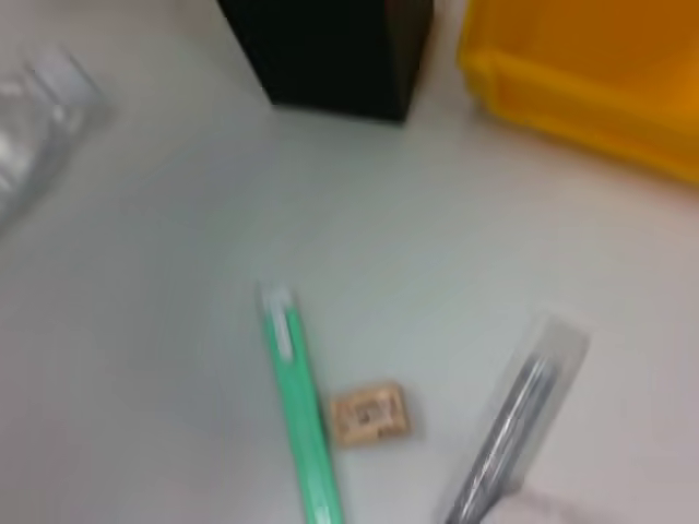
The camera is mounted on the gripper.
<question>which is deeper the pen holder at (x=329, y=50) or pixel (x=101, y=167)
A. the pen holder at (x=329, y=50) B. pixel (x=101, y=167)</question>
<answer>B</answer>
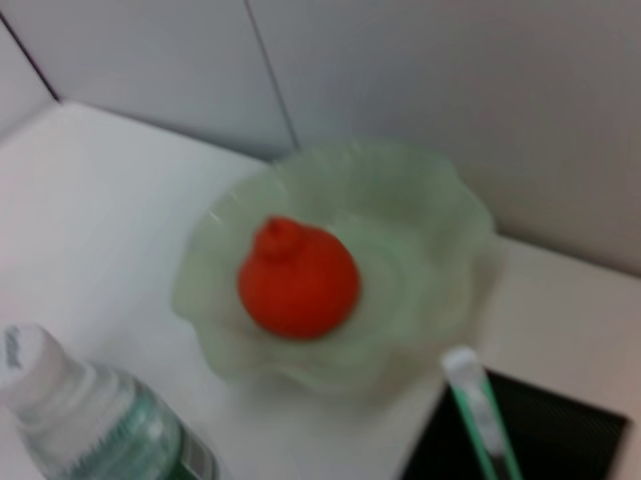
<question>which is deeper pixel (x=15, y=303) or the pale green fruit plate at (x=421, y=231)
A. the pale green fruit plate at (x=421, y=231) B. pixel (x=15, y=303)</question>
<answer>B</answer>
